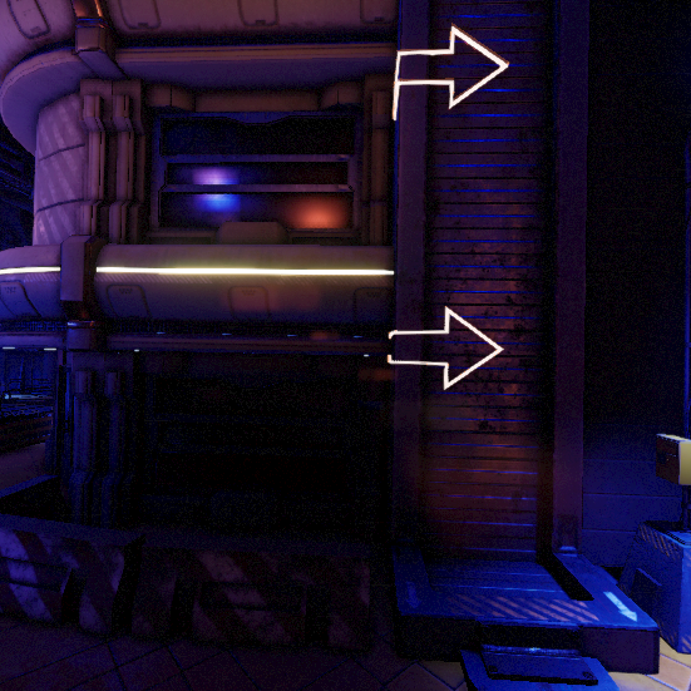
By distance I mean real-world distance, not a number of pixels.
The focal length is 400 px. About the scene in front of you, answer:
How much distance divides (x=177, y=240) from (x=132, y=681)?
20.2 feet

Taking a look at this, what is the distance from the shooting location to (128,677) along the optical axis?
3614mm

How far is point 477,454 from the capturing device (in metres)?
5.55

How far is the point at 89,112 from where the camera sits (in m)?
6.93

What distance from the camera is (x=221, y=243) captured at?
697 centimetres

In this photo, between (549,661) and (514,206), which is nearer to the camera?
(549,661)

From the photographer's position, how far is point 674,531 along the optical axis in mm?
4568

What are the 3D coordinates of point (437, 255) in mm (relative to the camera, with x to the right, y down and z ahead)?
(1297, -1273, 5689)

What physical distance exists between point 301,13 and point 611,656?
912 centimetres

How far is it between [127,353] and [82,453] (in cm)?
193

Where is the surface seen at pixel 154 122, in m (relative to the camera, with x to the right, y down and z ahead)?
(-3.46, -4.05, 7.38)

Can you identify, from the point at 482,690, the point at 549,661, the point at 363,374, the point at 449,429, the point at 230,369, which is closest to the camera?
the point at 482,690

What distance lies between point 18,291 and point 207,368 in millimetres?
3080

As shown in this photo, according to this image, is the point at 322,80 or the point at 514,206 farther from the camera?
the point at 322,80

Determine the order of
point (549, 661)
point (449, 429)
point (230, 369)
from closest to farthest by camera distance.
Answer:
point (549, 661), point (449, 429), point (230, 369)

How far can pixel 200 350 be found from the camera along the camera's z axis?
21.1 feet

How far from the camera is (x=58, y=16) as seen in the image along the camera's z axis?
654cm

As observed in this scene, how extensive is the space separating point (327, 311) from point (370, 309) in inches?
25.5

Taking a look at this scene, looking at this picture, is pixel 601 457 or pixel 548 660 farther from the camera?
pixel 601 457

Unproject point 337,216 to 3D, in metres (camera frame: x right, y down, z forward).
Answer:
(-0.13, -2.31, 7.23)

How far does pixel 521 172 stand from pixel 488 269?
1430mm

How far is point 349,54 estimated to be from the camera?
21.0 ft

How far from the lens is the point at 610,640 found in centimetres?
379
